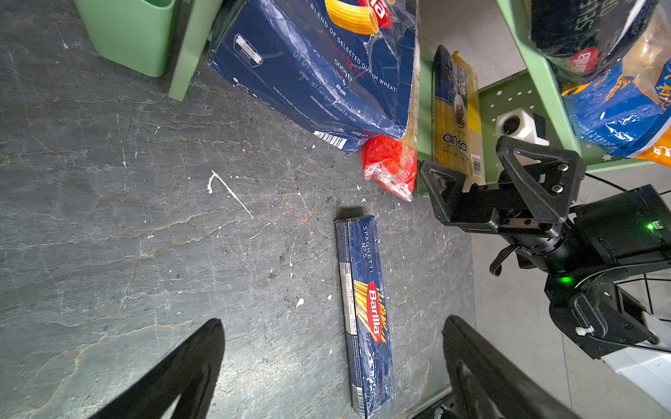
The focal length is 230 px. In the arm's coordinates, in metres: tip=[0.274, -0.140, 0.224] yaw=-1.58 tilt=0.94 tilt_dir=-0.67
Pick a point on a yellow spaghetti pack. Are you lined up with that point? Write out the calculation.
Yellow spaghetti pack: pixel (455, 120)
Going straight down, the gripper lands at: (205, 287)
Gap right in the picture ~ 0.297 m
Gap up in the picture ~ 0.224 m
Picture right, in the arm's axes = (cos(yaw), sin(yaw)) = (cos(-1.58), sin(-1.58)) = (-0.009, -1.000)
Picture up, in the arm's axes = (-sin(yaw), cos(yaw)) = (1.000, -0.009)
Move = gap right * picture right + gap up * picture up = 0.297 * (-0.009, -1.000) + 0.224 * (1.000, -0.009) = (0.221, -0.299) m
Goal = tip + move = (0.274, -0.140) + (0.221, -0.299) = (0.495, -0.439) m
Length of the move = sqrt(0.221**2 + (-0.299)**2) = 0.372 m
Lined up (within 0.02 m)? 0.372 >= 0.02, so no
